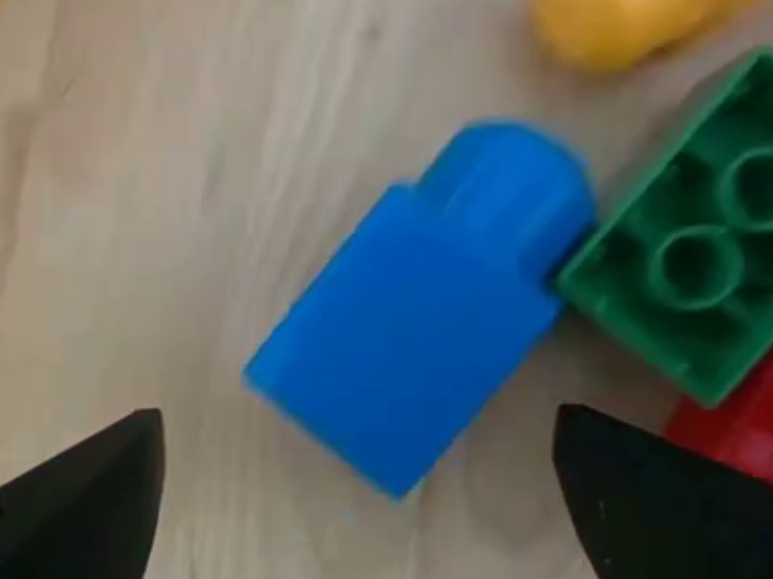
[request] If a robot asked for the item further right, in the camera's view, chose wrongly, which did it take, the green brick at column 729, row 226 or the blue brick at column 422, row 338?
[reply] the blue brick
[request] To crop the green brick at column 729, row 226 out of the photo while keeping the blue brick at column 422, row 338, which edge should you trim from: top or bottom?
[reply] top
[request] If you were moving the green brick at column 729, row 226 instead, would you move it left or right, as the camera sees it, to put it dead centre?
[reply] left
